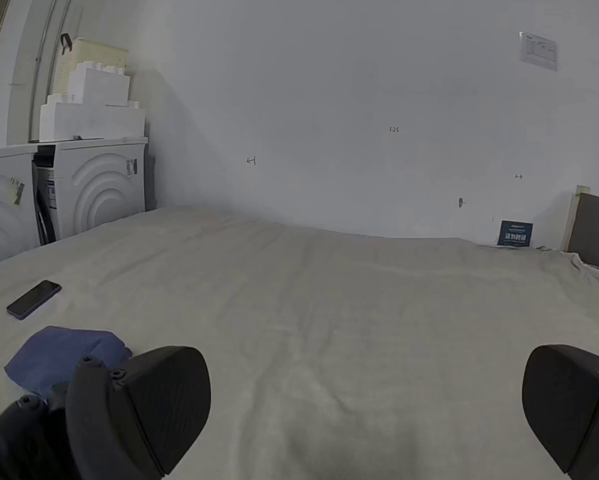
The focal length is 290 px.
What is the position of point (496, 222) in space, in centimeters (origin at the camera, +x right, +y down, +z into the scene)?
(88.7, -6.2, 108.2)

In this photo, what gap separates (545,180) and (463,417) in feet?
4.00

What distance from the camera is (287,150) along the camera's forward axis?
1.26m

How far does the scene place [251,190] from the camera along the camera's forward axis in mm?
1362

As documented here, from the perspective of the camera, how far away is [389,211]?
1206mm

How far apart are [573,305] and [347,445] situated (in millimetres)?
706

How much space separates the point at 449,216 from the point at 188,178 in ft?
4.31

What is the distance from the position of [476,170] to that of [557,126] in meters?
0.49

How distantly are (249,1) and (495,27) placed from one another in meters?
1.20

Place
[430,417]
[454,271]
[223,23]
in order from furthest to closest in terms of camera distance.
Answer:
[223,23], [454,271], [430,417]

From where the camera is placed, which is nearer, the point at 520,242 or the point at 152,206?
the point at 520,242

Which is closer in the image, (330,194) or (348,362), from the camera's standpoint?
(348,362)

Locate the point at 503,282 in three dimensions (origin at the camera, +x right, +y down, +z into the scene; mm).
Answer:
(599, 145, 702)

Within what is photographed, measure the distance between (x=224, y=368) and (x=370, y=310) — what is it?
0.34m

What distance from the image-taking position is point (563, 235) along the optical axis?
987mm

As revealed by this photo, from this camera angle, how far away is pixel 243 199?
4.551ft

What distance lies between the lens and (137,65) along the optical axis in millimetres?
1365

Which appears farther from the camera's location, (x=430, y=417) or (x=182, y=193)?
(x=182, y=193)

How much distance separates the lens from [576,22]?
626 mm

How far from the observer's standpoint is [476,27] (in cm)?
84.3

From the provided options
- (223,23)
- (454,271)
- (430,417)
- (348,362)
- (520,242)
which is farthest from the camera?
(223,23)

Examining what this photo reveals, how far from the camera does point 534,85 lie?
0.84 meters

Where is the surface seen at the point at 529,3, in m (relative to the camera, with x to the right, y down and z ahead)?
(1.020, -1.122, 0.696)
